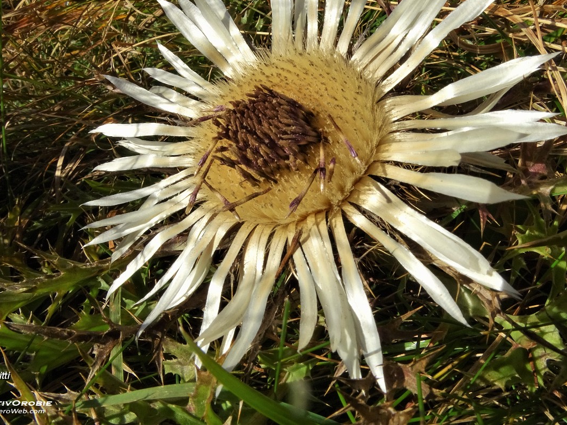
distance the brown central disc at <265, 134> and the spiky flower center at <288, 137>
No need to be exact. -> About 5 mm.
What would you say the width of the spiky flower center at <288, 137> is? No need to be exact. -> Probably around 42 mm.
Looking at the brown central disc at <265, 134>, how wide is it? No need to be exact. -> I'd estimate 21 mm.
